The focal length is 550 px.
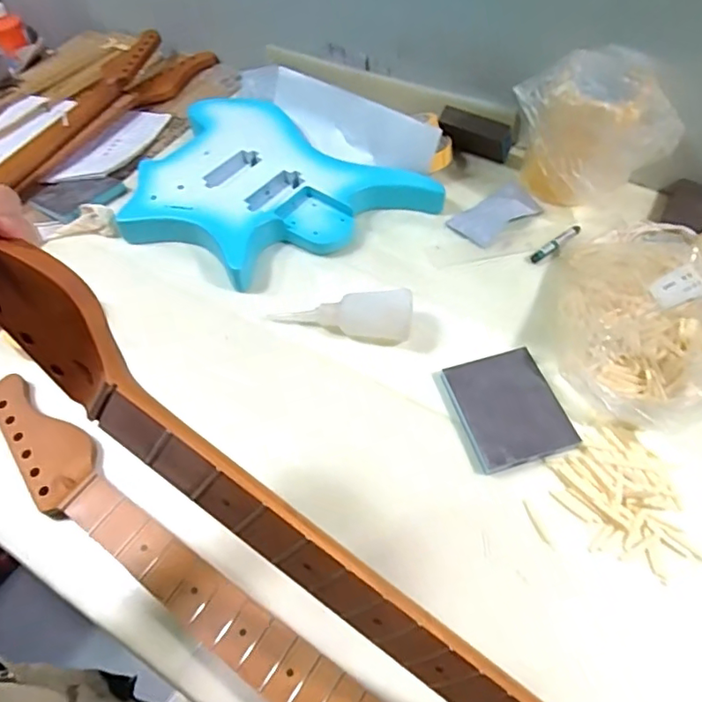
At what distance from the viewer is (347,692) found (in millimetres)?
414

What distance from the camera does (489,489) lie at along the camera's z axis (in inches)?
20.39

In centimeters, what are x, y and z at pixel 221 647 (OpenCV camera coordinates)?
(-10.3, 23.7, 44.1)

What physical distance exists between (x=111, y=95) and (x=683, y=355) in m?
0.932

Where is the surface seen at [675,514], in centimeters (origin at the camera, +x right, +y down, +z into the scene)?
(29.4, 14.8, 49.9)

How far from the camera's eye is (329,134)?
0.823 metres

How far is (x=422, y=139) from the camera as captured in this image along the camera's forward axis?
2.405ft

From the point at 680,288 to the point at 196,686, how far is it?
0.535 m

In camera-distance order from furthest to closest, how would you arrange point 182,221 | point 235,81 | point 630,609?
point 235,81 > point 182,221 > point 630,609

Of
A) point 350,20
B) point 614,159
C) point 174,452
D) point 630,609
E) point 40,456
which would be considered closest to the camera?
point 174,452

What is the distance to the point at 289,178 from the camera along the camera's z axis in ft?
2.445

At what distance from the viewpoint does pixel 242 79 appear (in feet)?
3.157

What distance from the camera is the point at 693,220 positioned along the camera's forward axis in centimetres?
71.9

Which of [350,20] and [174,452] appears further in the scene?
[350,20]

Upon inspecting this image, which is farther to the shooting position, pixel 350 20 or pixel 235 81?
pixel 350 20

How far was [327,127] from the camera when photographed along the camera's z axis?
81.6 centimetres

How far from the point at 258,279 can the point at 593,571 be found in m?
0.484

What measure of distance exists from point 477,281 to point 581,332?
0.454ft

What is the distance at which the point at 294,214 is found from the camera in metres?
0.716

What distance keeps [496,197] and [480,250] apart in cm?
8.4

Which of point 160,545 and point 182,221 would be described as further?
point 182,221

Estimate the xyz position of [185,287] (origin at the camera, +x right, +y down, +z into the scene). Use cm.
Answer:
(-21.3, -8.1, 71.1)

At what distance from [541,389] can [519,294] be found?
0.139 metres
